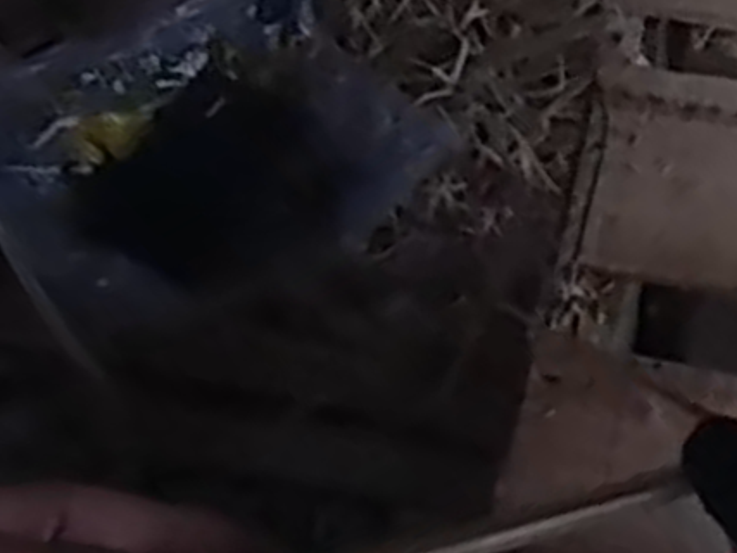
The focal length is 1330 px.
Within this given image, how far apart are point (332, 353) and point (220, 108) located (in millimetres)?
216

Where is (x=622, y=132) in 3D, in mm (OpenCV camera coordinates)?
(87, -50, 454)

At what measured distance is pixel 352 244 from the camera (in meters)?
0.875

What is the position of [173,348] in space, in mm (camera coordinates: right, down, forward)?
(-116, 44, 824)

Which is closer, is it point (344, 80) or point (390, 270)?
point (390, 270)

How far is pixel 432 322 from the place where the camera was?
0.837 m

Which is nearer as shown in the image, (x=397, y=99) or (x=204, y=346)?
(x=204, y=346)

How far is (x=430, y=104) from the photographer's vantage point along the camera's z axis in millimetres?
907

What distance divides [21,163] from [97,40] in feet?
0.370

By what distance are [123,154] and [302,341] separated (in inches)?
7.78

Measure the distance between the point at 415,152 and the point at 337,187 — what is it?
0.186 feet

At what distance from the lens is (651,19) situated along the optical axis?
0.498 meters

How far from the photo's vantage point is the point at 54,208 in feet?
2.920

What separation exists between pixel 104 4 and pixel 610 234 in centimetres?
68.6

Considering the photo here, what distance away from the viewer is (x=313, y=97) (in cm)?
95.8

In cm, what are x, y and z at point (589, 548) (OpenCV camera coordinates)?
(6.1, 7.6, 36.5)

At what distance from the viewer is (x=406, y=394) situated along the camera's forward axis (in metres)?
0.835

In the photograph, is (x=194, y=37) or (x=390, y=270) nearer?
(x=390, y=270)

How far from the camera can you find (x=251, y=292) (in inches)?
32.58

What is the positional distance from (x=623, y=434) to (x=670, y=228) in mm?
80

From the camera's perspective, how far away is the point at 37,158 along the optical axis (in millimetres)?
901
